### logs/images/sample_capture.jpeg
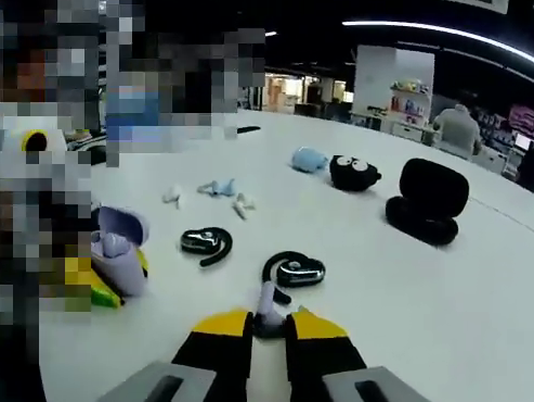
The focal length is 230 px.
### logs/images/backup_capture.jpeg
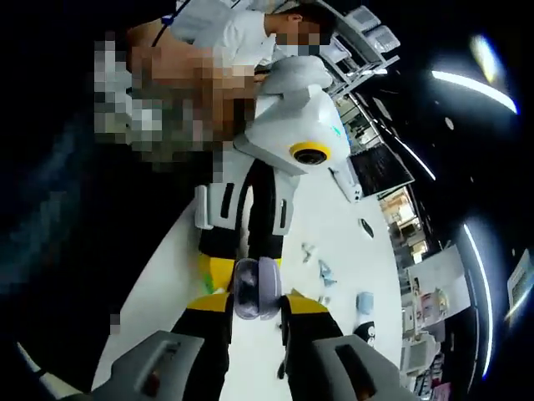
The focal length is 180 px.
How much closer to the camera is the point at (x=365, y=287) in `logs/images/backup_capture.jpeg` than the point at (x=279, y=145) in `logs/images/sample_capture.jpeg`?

14.3cm

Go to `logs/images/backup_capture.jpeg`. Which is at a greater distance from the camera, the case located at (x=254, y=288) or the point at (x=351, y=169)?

The point at (x=351, y=169)

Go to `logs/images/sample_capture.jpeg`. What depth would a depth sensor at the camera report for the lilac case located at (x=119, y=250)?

11.3cm

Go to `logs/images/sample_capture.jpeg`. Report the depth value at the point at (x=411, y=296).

13.1cm

